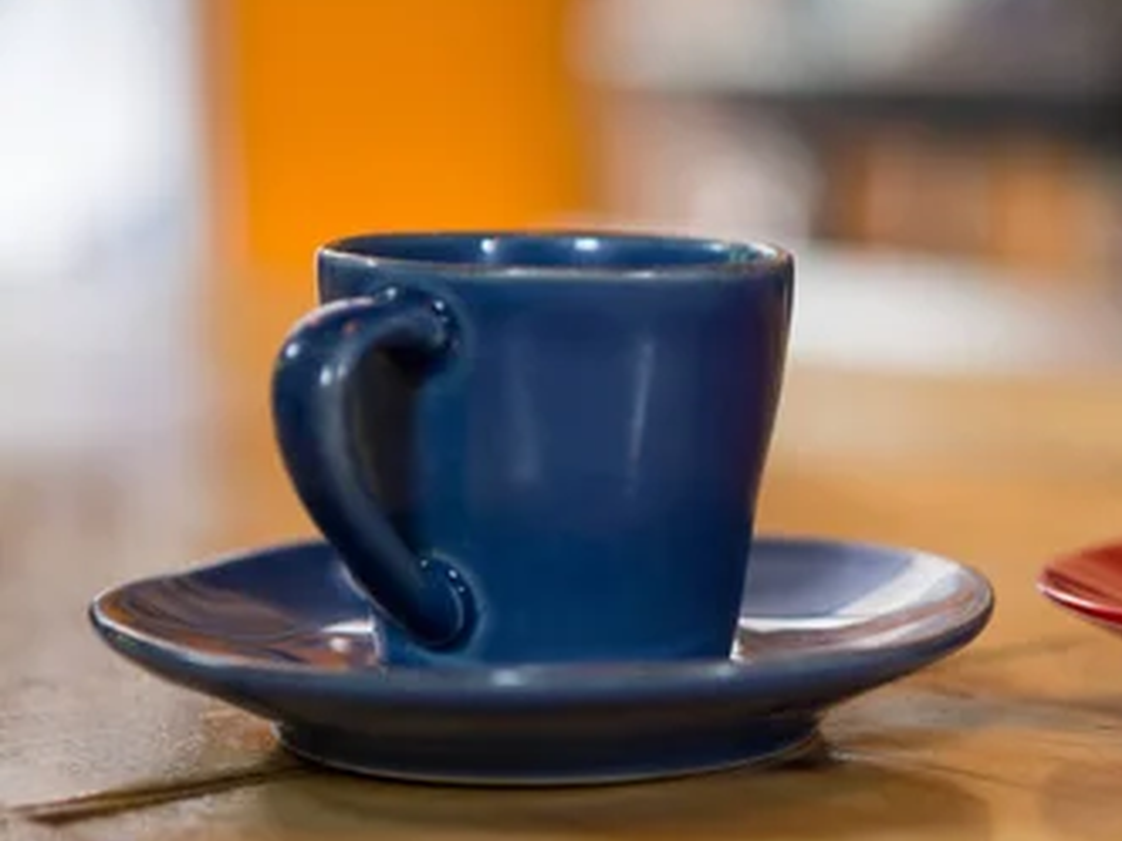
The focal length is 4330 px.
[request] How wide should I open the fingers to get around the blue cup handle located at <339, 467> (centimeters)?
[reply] 2.6
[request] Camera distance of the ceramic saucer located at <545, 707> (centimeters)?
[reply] 55.5
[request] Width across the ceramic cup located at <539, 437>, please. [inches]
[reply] 2.6
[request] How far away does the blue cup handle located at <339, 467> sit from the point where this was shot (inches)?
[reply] 22.3
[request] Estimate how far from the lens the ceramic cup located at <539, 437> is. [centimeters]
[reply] 58.1
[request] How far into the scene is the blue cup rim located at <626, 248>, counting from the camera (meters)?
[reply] 0.616
